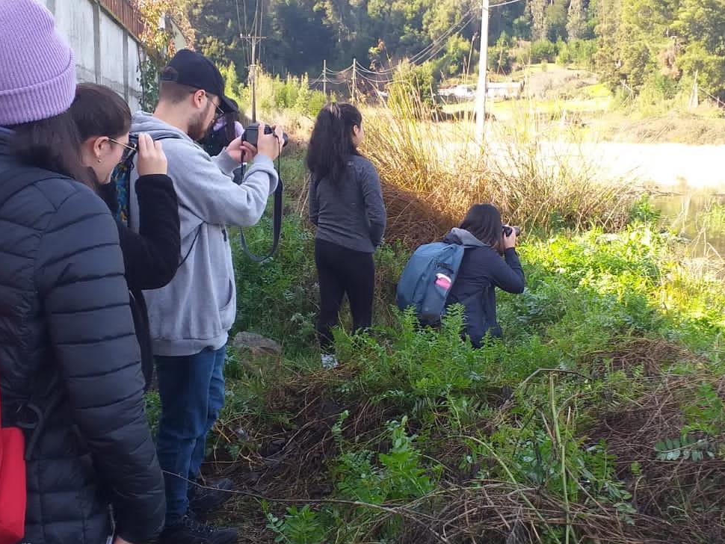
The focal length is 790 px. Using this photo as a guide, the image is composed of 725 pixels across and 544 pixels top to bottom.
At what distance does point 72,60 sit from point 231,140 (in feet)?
5.46

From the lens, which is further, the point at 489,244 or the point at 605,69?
the point at 605,69

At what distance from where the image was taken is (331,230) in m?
4.90

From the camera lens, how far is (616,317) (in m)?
5.11

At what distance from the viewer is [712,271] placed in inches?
319

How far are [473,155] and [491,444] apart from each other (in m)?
7.08

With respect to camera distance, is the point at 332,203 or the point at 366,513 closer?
the point at 366,513

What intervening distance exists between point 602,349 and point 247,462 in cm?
184

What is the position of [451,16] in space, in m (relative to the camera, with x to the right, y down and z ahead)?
(4.32, -12.48, 39.01)

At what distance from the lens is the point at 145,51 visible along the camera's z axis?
14.6m

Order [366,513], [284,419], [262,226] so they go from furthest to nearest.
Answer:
[262,226]
[284,419]
[366,513]

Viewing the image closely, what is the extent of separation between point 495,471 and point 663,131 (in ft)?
78.1

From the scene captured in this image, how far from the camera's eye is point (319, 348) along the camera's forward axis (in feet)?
17.3

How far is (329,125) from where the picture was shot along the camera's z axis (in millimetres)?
4848

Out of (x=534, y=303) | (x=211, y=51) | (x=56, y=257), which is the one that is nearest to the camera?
(x=56, y=257)

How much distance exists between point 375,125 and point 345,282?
15.3ft

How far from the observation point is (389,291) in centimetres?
706

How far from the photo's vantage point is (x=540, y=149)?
32.1ft

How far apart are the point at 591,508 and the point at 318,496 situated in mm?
1405

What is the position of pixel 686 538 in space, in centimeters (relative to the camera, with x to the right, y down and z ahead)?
(82, 67, 200)

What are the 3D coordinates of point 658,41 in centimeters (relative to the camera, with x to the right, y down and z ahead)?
(1651, -1284, 4477)

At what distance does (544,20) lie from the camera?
4742 cm

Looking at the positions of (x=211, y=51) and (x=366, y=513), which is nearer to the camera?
(x=366, y=513)
